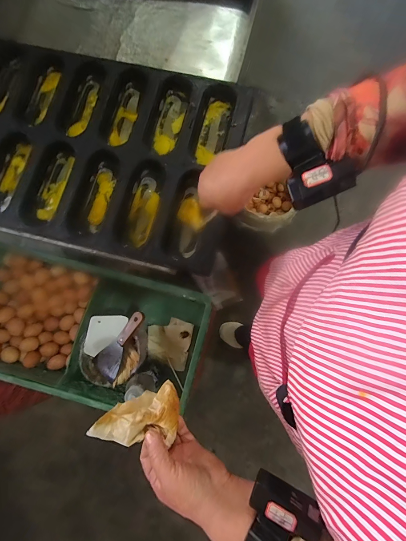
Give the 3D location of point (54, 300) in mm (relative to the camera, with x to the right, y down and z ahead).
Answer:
(-425, 86, 828)

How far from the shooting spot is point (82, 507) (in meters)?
1.234

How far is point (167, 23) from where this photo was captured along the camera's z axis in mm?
649

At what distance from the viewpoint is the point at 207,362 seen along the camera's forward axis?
3.967ft

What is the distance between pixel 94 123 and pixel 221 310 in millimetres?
899

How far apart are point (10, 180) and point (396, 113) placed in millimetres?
684

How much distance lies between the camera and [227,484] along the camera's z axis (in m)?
0.326

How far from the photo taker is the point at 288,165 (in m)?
0.309

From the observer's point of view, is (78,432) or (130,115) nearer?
(130,115)

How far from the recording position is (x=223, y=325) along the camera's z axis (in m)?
1.196

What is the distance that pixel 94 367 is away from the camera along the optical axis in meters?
0.809

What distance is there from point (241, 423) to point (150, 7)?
4.610 feet

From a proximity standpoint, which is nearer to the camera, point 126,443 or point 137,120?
point 126,443

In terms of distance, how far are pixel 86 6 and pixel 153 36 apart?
8.10 inches

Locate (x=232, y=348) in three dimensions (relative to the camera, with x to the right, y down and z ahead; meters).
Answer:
(0.134, 0.341, 1.234)

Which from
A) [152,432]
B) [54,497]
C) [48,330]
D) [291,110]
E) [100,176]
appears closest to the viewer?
[152,432]

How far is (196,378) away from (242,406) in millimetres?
227

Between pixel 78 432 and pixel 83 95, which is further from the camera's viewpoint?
pixel 78 432

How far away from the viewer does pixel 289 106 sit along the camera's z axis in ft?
4.685

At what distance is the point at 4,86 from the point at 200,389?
1157 millimetres

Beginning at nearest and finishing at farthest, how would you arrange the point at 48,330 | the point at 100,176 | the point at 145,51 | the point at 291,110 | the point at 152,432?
the point at 152,432, the point at 100,176, the point at 145,51, the point at 48,330, the point at 291,110

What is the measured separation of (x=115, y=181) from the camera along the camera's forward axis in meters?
0.576

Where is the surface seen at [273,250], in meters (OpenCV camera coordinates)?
(0.316, -0.092, 1.217)
